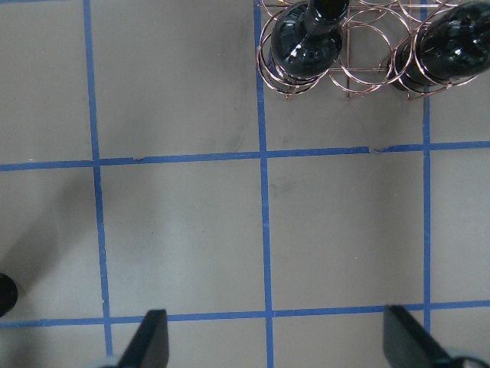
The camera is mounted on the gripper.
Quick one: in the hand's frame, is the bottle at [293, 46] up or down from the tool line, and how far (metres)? up: 0.170 m
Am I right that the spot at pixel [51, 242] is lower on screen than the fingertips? no
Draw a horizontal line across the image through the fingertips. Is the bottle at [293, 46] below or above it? above
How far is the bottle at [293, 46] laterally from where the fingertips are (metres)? right: 0.031 m
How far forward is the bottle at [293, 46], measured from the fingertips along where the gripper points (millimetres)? ~185 mm
